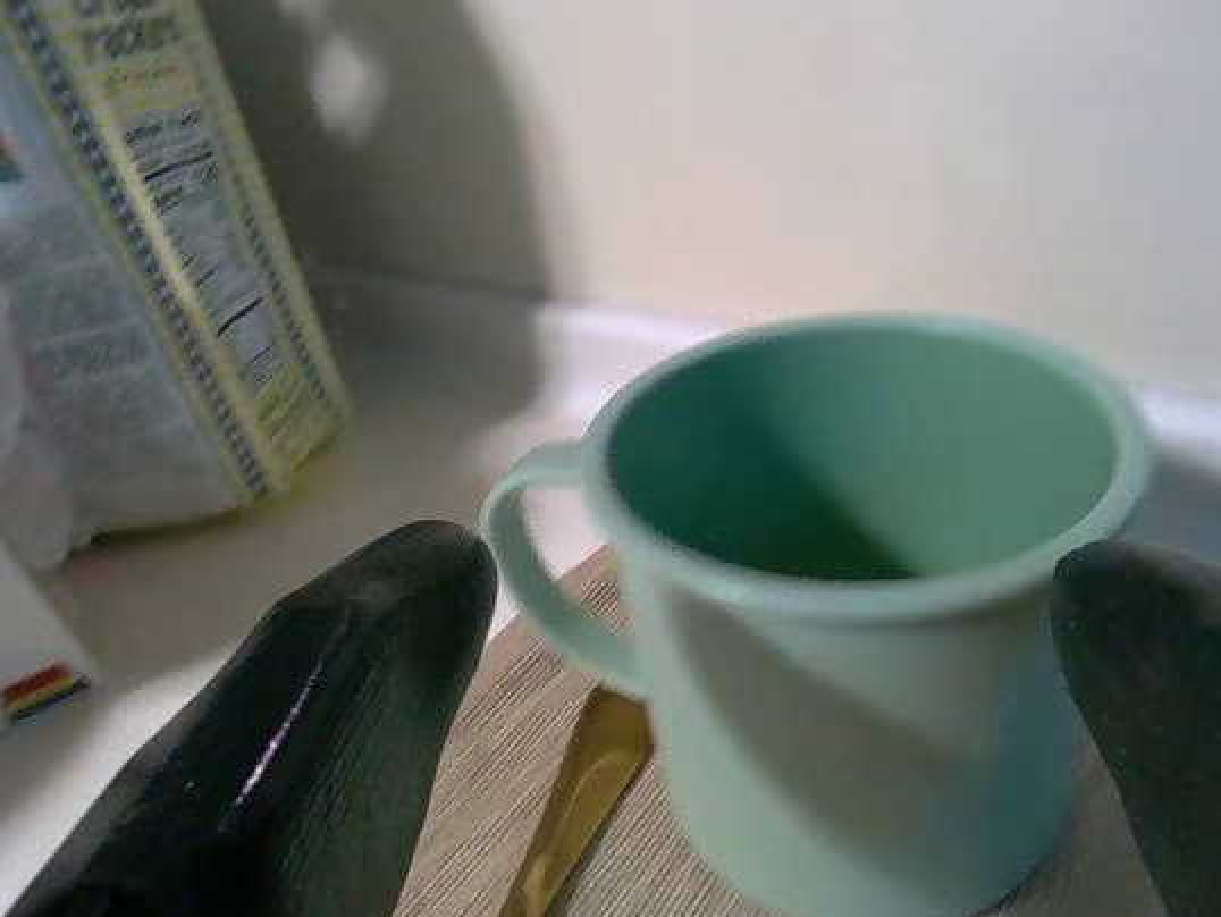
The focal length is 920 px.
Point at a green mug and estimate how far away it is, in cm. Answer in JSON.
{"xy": [838, 502], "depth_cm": 18.9}
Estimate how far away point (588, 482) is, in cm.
14.1
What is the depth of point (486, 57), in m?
0.291
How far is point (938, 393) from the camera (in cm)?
17.0
